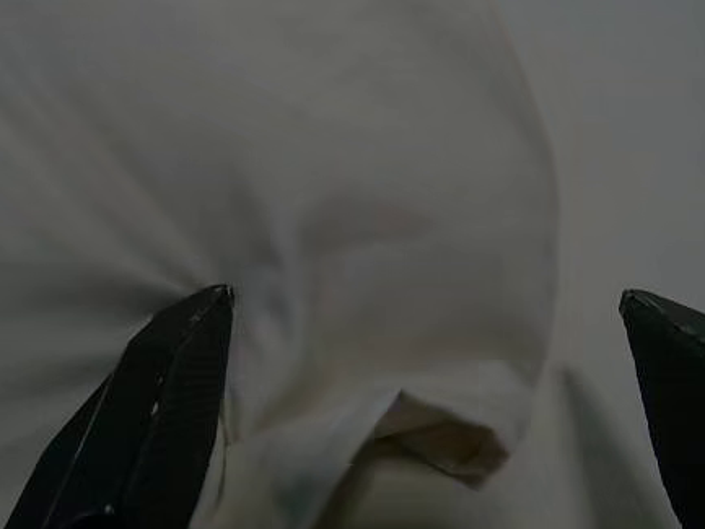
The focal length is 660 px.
the spot at pixel column 337, row 222 distance to camera (centimetres): 11.4
camera-to-spot at pixel column 389, row 459 distance (centimetres): 10.3
the spot at pixel column 389, row 459 / the spot at pixel column 411, row 349 distance (centimetres): 1.8
Euclidean the spot at pixel column 232, row 46–the spot at pixel column 109, row 489 (centimetres): 7.9
viewer distance to the spot at pixel column 232, row 46 (centimetres): 11.8
lens-to-spot at pixel column 109, row 489 distance (centimetres): 6.9
the spot at pixel column 481, row 196 range from camera (centimetres): 12.0
lens-to-spot at pixel column 341, row 210 distance (centimetres): 11.4
